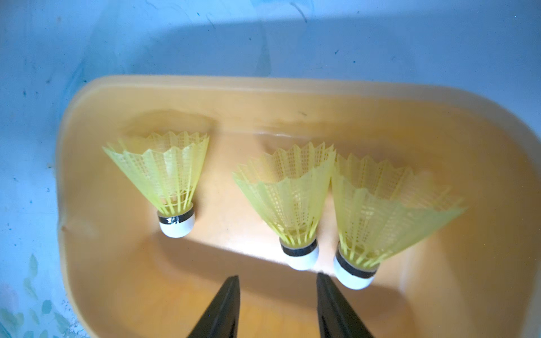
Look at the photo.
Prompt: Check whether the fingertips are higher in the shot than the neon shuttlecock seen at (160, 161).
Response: No.

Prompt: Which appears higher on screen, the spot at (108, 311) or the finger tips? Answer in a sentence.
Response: The finger tips are higher in the image.

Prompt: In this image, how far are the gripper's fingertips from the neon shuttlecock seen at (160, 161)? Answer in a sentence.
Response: The gap between the jaw tips and the neon shuttlecock seen at (160, 161) is about 3.8 inches.

